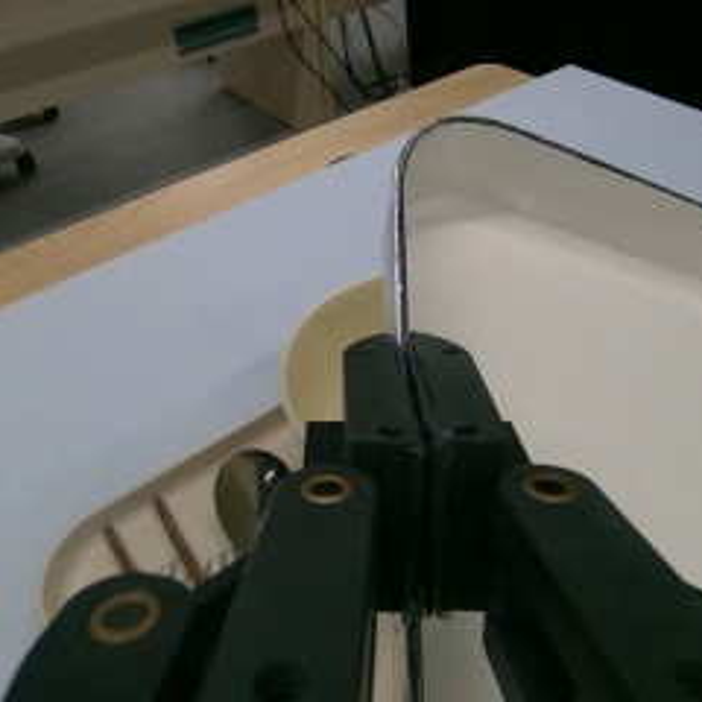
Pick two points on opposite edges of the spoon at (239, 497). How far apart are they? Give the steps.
True span ≈ 3.6 cm
Edge pixels: (225, 530), (261, 450)
Apparent span = sqrt((261 - 225)^2 + (530 - 450)^2) = 88 px
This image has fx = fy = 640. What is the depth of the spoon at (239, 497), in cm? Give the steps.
Depth = focal length * true span / apparent span = 640 * 3.6 / 88 = 26.2 cm
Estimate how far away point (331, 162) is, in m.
0.54
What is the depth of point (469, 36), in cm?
134.3
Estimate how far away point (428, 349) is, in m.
0.10
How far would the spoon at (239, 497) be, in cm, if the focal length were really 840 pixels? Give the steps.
Depth = focal length * true span / apparent span = 840 * 3.6 / 88 = 34.4 cm
